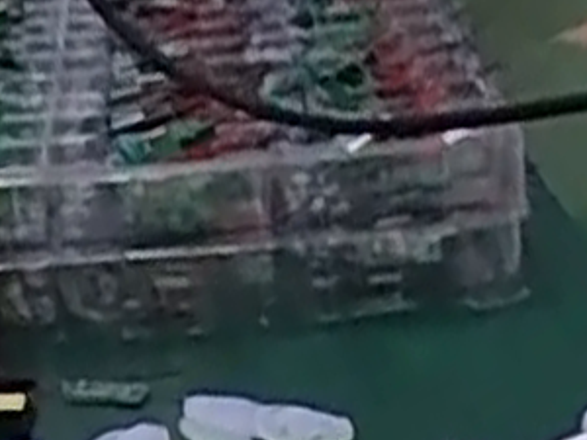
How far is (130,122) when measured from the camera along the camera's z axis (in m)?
0.686

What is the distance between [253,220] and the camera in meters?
0.643

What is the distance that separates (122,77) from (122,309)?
0.531ft

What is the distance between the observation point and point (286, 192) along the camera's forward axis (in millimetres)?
631

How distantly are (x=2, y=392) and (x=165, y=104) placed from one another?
0.183 meters

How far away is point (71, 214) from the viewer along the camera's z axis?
0.637m

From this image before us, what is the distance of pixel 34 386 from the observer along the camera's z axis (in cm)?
57.9

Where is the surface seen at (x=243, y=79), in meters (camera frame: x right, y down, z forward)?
(-0.024, -0.067, 0.715)

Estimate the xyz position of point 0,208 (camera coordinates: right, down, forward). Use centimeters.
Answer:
(-12.5, -0.5, 62.7)

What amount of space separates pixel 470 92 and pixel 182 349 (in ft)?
0.560

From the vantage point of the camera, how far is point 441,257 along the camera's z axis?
63.6 centimetres

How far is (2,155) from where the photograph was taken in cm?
65.6

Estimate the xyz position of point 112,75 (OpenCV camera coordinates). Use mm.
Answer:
(-92, -73, 755)

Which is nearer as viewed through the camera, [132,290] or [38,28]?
[132,290]

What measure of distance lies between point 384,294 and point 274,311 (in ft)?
0.157

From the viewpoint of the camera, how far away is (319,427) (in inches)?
21.49

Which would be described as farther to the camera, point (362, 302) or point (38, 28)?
point (38, 28)

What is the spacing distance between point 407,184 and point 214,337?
103 mm

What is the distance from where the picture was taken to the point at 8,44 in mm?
823

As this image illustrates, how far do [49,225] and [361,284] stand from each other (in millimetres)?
137
